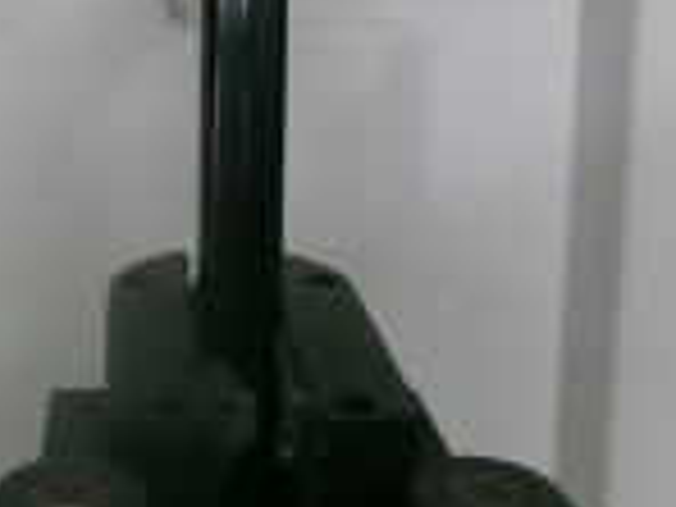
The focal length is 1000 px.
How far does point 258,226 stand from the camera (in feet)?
0.290

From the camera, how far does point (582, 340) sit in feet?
0.601

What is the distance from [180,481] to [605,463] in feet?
0.409

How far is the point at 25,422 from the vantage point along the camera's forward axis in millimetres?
160

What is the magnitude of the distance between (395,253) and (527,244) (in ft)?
0.075

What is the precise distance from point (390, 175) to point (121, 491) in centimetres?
10.8

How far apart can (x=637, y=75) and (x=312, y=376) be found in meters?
0.114

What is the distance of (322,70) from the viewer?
166mm

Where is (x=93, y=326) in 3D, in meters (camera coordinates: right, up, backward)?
(-0.041, -0.012, -0.161)

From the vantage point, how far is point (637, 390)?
18.6cm

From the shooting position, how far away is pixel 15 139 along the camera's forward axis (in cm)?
15.4

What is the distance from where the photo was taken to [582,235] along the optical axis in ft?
0.594

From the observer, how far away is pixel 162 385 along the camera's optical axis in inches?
3.23

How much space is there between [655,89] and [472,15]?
3.4 cm

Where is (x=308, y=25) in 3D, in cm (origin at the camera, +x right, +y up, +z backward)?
(-0.6, 3.7, -16.4)

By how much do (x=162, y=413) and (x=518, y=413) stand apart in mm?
114

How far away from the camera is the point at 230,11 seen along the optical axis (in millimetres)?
85

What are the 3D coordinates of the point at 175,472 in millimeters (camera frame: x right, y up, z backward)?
(-13, -17, -77)
